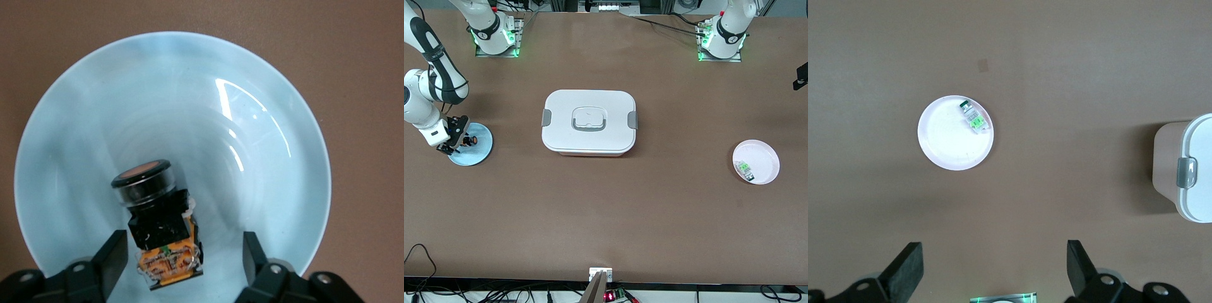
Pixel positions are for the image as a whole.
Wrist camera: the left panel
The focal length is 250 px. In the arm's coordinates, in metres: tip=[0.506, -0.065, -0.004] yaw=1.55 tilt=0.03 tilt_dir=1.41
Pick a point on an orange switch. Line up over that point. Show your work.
Orange switch: pixel (158, 224)
Going straight down, the gripper lands at: (187, 241)
Gap right in the image ≈ -0.015 m
Gap up in the image ≈ 0.025 m
Image right, in the arm's axes = (cos(yaw), sin(yaw)) = (cos(1.55), sin(1.55)) = (0.021, 1.000)
Image up, in the arm's axes = (-sin(yaw), cos(yaw)) = (-1.000, 0.021)
Move = gap right × image right + gap up × image up = -0.015 × (0.021, 1.000) + 0.025 × (-1.000, 0.021) = (-0.025, -0.014) m
Target = tip + move = (0.506, -0.065) + (-0.025, -0.014) = (0.481, -0.079) m
Distance to move = √((-0.025)² + (-0.014)²) = 0.029 m
Lined up before the move (within 0.02 m)? 0.029 ≥ 0.02, so no
